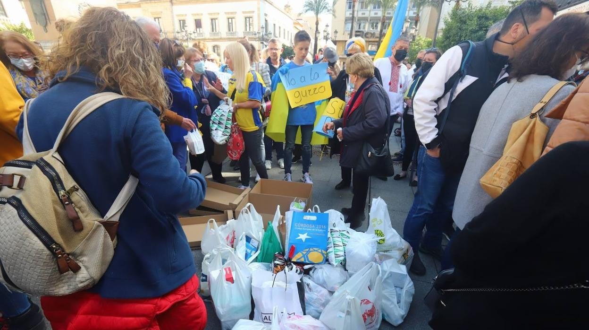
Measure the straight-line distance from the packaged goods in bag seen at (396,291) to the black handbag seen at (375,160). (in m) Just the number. 0.81
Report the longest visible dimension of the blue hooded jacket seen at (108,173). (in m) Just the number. 0.69
